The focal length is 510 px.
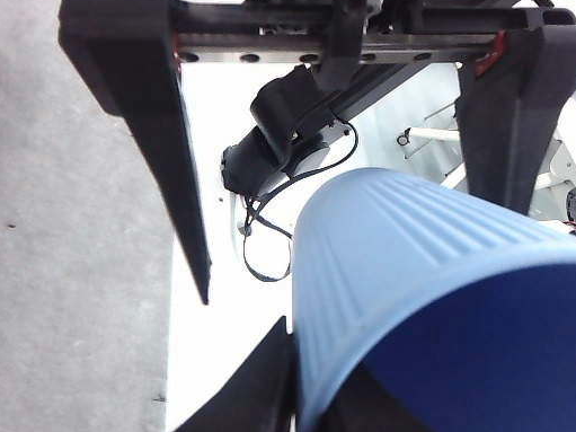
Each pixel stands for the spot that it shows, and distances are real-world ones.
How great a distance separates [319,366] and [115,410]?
31.8cm

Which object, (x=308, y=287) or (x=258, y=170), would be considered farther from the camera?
(x=258, y=170)

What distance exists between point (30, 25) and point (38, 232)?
8.69 inches

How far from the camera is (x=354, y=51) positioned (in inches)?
5.93

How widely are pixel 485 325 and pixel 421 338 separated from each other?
0.78 inches

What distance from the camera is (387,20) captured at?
6.62 inches

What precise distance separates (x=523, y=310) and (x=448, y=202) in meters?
0.051

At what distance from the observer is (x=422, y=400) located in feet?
0.493

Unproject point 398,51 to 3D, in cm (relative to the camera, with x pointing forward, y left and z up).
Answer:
(16.6, -3.6, 5.4)

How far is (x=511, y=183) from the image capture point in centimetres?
18.2

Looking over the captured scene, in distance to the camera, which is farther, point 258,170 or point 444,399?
point 258,170

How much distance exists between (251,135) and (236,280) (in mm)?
142

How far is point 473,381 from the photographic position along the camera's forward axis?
148 mm

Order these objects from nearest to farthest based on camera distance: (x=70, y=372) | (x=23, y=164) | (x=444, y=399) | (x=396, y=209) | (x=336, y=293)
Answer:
(x=336, y=293) → (x=396, y=209) → (x=444, y=399) → (x=70, y=372) → (x=23, y=164)

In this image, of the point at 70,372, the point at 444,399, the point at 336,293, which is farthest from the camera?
the point at 70,372

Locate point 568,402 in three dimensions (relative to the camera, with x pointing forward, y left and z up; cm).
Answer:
(12.8, -7.1, -4.7)

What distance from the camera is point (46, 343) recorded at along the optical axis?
349 mm

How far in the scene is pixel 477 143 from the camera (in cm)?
19.3

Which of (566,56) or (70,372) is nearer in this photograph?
(566,56)

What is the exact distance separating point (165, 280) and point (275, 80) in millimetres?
198

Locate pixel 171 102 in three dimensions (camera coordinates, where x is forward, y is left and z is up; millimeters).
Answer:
(149, 34, 33)

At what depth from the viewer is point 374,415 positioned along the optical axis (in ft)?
0.266

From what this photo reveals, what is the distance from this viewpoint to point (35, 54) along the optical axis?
469mm
